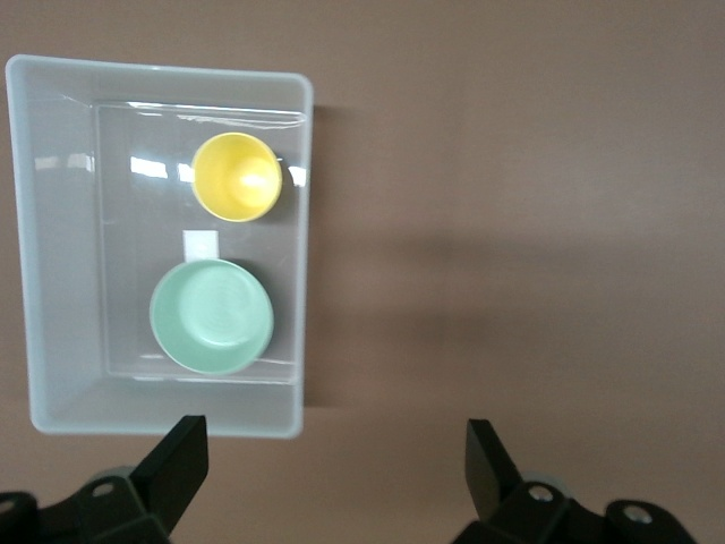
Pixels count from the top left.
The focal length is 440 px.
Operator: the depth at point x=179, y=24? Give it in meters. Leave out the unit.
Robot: 0.439
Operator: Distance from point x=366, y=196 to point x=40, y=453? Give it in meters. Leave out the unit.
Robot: 0.474
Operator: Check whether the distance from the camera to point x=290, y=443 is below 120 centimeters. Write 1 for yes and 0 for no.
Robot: 1
